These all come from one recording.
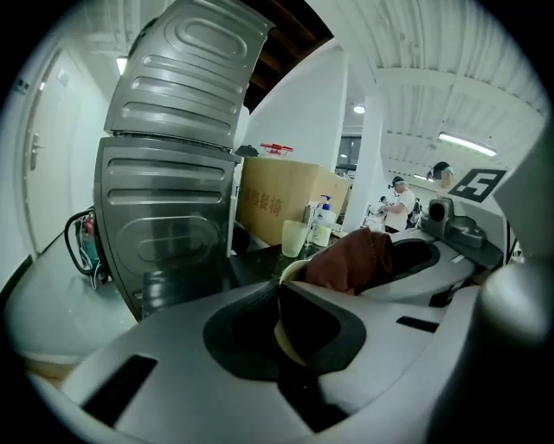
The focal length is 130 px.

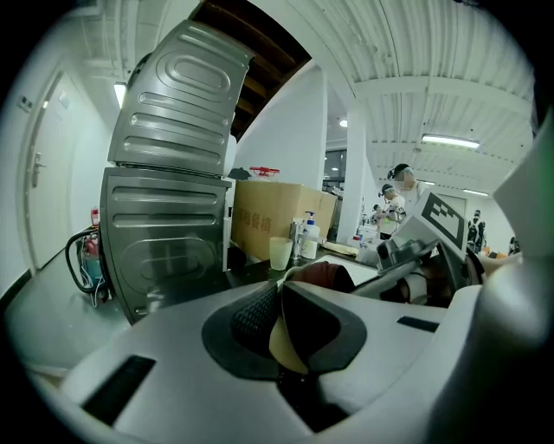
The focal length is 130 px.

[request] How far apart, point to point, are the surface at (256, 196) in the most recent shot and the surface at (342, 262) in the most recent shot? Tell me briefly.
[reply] 57.6 cm
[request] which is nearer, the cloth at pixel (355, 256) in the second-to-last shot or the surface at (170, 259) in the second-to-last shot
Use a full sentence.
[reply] The cloth at pixel (355, 256) in the second-to-last shot is closer.
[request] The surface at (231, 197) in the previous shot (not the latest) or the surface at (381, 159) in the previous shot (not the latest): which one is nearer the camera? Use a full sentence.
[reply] It's the surface at (231, 197) in the previous shot (not the latest).
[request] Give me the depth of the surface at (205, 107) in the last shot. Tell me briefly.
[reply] About 41.8 cm.
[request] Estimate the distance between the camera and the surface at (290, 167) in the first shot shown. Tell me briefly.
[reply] Around 57.4 cm.
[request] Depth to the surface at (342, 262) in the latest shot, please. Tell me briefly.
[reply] The depth is 56.5 cm.
